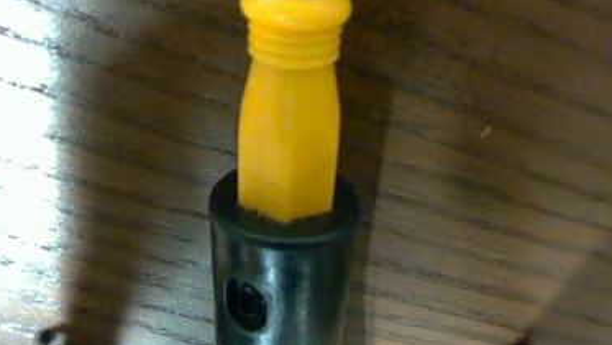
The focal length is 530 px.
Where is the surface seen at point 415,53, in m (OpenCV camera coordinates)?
(0.013, -0.014, 0.064)

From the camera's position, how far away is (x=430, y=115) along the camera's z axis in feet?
0.223

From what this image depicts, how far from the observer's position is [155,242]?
7.8cm

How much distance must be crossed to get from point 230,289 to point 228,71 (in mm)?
26

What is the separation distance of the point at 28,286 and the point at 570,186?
0.269 ft

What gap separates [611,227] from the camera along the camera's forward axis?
0.078 metres

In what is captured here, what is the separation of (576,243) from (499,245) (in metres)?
0.012

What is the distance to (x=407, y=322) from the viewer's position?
88mm

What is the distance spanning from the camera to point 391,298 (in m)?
0.085

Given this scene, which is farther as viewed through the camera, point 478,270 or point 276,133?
point 478,270

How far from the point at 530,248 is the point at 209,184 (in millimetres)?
48

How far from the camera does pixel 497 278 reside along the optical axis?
8.3 centimetres

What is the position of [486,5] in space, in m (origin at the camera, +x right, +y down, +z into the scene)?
(0.020, -0.019, 0.061)

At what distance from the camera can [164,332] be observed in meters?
0.088

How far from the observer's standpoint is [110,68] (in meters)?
0.064

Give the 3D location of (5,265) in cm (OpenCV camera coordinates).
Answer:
(-4.6, 1.4, 8.0)

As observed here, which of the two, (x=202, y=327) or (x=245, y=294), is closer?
(x=245, y=294)

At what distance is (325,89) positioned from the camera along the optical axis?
0.053 meters

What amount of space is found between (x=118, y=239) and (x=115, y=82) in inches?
0.97

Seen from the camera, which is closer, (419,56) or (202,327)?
(419,56)
